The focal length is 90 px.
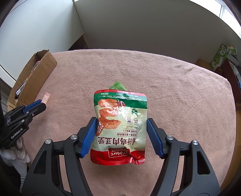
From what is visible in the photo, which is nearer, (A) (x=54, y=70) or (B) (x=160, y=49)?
(A) (x=54, y=70)

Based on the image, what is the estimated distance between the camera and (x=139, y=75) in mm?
189

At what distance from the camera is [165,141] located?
0.071m

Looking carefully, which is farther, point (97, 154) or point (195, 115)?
point (195, 115)

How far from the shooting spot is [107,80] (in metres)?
0.192

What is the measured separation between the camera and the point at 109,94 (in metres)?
0.122

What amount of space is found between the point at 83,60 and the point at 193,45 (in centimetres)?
72.2

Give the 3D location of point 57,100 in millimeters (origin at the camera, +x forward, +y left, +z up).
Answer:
(187, 152, -13)

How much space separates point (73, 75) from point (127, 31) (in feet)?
1.819

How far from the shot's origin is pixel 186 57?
0.566 meters

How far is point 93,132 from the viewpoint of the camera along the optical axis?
0.320 feet

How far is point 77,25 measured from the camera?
516 mm

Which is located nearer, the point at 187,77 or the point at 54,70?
the point at 187,77

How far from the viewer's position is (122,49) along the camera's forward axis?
2.346 feet

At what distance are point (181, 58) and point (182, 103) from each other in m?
0.659

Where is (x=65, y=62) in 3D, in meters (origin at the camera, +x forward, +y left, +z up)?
(0.245, 0.178, 0.103)
